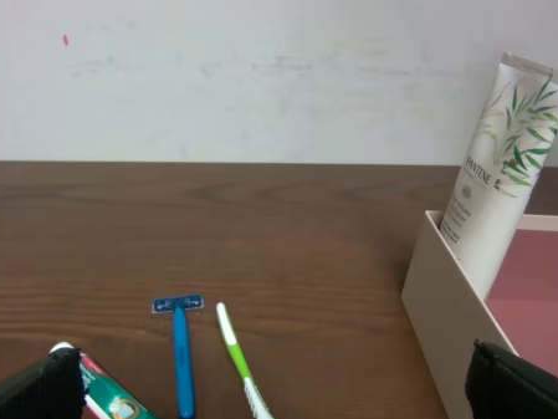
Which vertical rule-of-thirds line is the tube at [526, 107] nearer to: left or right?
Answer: right
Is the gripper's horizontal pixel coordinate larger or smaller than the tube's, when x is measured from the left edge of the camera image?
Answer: smaller
